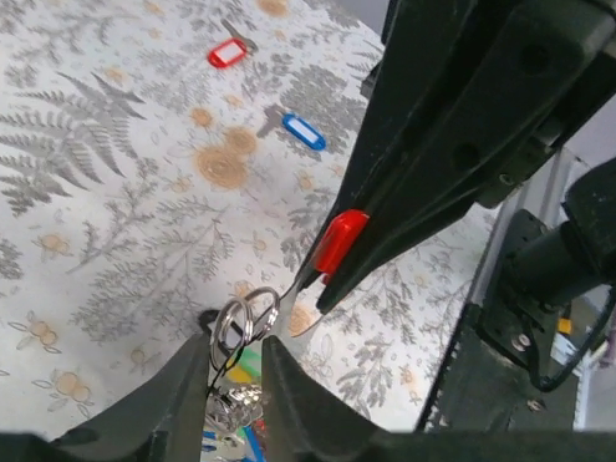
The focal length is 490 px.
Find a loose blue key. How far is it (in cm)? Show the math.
Pixel: (303, 130)
Endpoints: (283, 115), (325, 149)
Apparent size = √((325 - 283)² + (149 - 115)²) = 54 px
Real size ≈ 5.2 cm
Distance = focal length · real size / apparent size = 490 · 5.2 / 54 = 47.2 cm
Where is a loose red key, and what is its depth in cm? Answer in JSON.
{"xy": [227, 52], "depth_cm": 47.0}
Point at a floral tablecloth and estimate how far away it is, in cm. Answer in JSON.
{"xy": [31, 165], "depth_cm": 33.0}
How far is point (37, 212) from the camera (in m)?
0.314
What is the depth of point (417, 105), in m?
0.147
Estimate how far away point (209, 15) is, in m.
0.499
